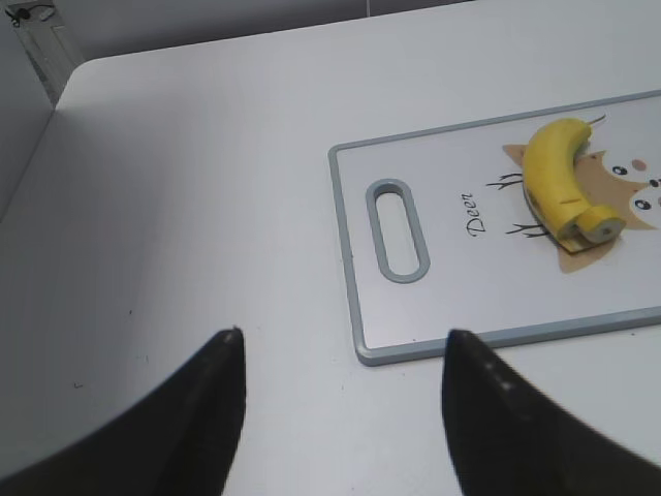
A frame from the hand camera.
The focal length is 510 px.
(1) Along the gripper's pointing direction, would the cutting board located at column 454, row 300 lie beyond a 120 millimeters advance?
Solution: Yep.
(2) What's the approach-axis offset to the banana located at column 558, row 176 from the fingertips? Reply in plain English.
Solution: The banana located at column 558, row 176 lies ahead of the gripper tips, along the gripper axis, by 28.5 centimeters.
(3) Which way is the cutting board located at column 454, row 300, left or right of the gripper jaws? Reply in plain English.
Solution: The cutting board located at column 454, row 300 is positioned to the gripper's right.
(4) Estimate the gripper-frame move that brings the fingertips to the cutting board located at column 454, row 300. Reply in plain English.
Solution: Measured from the fingertips in gripper coordinates, the cutting board located at column 454, row 300 lies 8.5 centimeters right, 10.3 centimeters down and 22.8 centimeters forward.
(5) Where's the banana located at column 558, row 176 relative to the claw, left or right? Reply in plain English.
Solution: In the photo, the banana located at column 558, row 176 is found to the right of the gripper.
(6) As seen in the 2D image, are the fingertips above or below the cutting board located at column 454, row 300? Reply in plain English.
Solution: In the 2D image, the fingertips are below the cutting board located at column 454, row 300.
